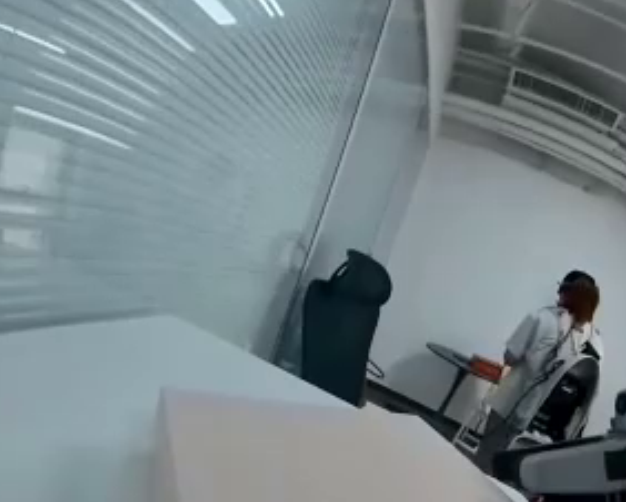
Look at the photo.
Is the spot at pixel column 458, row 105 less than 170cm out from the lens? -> no
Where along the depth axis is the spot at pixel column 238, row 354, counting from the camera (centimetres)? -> 48.5cm
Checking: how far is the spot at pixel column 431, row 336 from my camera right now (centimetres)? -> 328.2cm
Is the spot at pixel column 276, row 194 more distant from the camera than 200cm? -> no
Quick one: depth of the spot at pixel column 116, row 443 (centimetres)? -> 19.6cm
